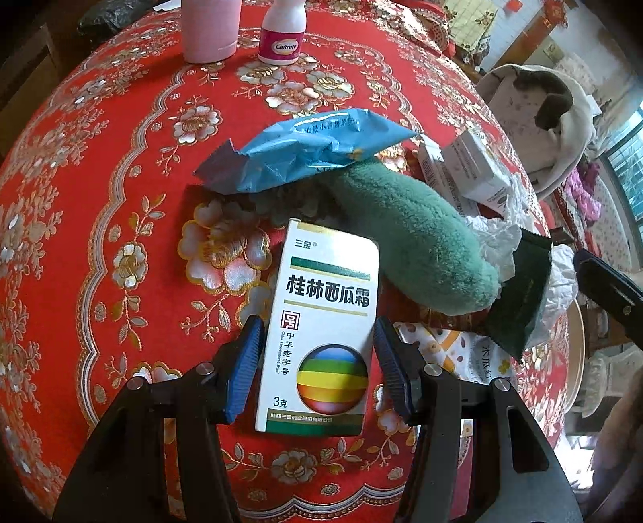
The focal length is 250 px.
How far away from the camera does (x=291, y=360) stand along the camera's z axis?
0.10m

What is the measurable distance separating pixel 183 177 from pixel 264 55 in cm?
18.8

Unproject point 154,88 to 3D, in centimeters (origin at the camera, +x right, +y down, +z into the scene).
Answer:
(-17.5, -18.6, 17.0)

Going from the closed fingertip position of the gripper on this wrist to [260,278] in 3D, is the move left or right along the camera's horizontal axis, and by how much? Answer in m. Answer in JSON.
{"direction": "left", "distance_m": 0.033}

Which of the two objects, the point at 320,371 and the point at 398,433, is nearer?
the point at 320,371

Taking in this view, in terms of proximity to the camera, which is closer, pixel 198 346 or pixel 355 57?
pixel 198 346

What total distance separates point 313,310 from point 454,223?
8.8 cm

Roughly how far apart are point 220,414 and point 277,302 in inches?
2.23

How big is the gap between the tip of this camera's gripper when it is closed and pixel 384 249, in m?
0.06

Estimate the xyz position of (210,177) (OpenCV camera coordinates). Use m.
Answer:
(-0.057, -0.046, 0.118)

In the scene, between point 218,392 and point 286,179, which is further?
point 286,179

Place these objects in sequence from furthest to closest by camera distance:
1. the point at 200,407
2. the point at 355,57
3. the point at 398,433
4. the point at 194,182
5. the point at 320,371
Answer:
the point at 355,57
the point at 194,182
the point at 398,433
the point at 320,371
the point at 200,407

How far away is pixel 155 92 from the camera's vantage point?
16.9cm

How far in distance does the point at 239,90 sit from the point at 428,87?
0.29 m

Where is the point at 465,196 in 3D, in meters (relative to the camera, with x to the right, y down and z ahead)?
(0.116, -0.052, 0.165)

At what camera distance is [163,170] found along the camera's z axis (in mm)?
145

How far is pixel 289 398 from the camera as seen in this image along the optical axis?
0.10 m

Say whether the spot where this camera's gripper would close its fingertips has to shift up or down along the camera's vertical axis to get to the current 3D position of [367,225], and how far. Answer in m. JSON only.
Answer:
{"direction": "up", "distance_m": 0.055}

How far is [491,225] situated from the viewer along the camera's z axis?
0.14m

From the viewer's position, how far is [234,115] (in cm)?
17.6

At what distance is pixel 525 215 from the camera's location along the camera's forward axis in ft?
0.51

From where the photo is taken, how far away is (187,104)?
0.17 meters

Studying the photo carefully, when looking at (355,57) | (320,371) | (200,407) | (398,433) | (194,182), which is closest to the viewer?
(200,407)

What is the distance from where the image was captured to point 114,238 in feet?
0.40

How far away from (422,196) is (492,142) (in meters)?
0.33

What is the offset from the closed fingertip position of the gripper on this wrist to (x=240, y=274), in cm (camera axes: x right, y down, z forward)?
(-4.4, -2.8, 0.7)

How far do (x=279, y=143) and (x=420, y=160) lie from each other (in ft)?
0.51
